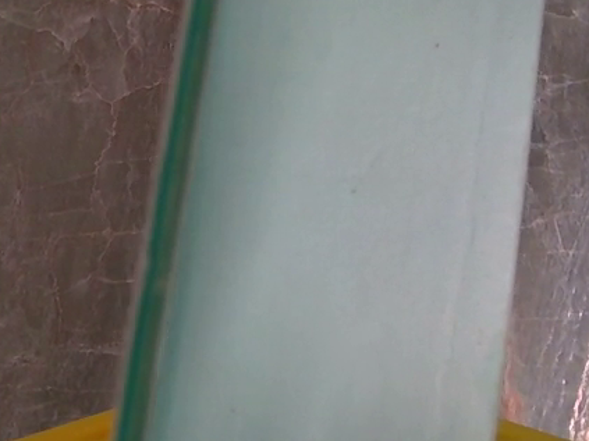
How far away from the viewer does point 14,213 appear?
166mm

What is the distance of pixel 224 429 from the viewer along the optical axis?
5.6 centimetres

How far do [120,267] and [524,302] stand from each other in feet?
0.392

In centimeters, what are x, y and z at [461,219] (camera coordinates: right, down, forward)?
(1.9, 0.0, 6.2)

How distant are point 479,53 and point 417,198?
0.061 ft

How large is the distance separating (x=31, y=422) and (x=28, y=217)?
0.061 m

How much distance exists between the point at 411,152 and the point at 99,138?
130 mm

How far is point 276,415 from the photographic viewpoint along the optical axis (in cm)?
5.7

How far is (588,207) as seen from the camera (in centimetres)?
16.1

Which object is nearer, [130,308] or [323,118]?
[323,118]

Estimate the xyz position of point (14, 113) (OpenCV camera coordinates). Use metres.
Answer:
(-0.088, -0.033, 0.169)

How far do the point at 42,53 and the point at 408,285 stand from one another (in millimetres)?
156

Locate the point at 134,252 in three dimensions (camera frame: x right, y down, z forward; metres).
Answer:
(-0.048, 0.010, 0.164)

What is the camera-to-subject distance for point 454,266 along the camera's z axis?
61mm

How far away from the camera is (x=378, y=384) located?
0.059 metres

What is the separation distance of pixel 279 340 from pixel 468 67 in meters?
0.037

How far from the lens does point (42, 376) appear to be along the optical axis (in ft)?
0.527

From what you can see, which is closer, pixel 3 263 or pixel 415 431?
pixel 415 431

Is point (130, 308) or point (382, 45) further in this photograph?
point (130, 308)

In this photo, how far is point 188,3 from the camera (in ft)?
0.554

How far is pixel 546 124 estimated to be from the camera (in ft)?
0.538
